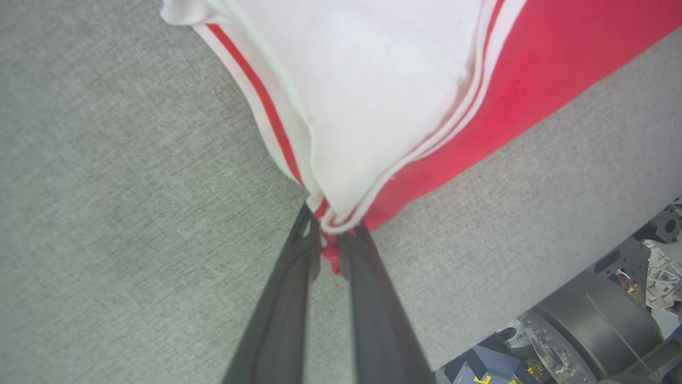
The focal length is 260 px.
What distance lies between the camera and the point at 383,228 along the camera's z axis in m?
0.135

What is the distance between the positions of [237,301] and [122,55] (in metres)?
0.123

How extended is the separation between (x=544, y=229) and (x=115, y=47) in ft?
0.776

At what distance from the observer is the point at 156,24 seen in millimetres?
103

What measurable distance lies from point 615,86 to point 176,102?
0.731 ft

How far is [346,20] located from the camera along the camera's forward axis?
0.339ft

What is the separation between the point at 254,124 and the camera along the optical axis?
11.5 cm

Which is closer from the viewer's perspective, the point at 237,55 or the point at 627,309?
the point at 237,55

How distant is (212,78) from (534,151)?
16.2cm

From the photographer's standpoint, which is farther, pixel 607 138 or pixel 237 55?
pixel 607 138

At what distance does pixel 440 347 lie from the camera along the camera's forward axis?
0.165 m

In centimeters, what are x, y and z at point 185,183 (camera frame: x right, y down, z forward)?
(-7.0, 0.1, 11.6)

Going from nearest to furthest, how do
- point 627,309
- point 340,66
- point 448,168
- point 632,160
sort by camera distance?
point 340,66, point 448,168, point 632,160, point 627,309

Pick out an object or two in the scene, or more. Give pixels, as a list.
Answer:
- garment [373, 96]

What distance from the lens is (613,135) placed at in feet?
0.469

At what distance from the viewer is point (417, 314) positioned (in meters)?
0.153

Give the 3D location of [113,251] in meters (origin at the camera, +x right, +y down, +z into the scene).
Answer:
(-0.107, 0.033, 0.119)

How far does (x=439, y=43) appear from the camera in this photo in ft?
0.358
